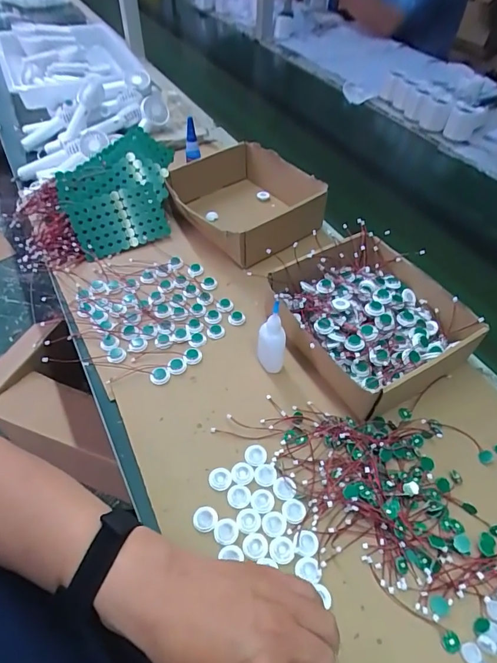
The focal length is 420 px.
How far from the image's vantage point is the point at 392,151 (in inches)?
42.86

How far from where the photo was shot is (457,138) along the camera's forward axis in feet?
3.10

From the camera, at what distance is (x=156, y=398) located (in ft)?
1.60

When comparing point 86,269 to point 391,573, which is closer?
point 391,573

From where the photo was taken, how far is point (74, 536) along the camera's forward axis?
31.1 cm

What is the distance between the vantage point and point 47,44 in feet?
3.71

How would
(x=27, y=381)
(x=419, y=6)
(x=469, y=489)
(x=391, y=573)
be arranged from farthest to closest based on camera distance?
(x=419, y=6)
(x=27, y=381)
(x=469, y=489)
(x=391, y=573)

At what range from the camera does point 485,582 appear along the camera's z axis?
0.37 metres

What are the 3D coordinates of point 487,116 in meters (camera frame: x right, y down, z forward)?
(0.565, -0.508, 0.990)

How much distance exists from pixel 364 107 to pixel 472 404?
889mm

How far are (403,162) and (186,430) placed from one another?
954 mm

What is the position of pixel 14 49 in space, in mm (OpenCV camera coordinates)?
(-650, -784, 1162)

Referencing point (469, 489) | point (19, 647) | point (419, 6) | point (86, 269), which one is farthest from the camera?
point (419, 6)

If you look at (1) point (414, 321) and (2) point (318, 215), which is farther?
(2) point (318, 215)

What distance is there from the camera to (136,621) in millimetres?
291

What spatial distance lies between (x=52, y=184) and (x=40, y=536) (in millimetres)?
549

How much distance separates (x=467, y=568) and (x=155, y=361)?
0.38 metres

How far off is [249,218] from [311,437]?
44.3 centimetres

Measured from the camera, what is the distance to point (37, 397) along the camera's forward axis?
108.2 cm

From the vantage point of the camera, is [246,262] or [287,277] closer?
[287,277]

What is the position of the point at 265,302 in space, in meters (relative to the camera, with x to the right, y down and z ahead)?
(0.025, -0.041, 0.594)

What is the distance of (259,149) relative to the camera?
0.72m

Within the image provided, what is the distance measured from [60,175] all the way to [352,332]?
0.51 metres
